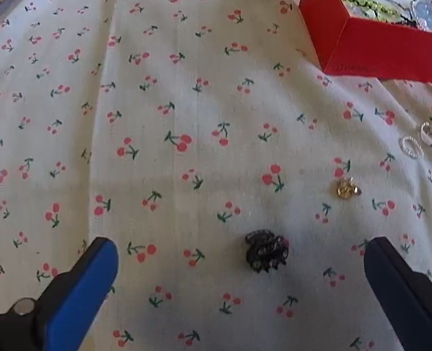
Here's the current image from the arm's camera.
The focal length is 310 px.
the black ornament at <265, 251> observed depth - 16.7 cm
measured depth of the gold earring at <345, 187> - 18.5 cm
the surface at <315, 253> depth value - 17.2 cm
camera proximity the surface at <307, 30> vs the red box at <402, 57> - the red box at <402, 57>
line length the gold earring at <345, 187> to the black ornament at <265, 251> - 6.7 cm
the bed sheet at <162, 82> camera range - 22.1 cm
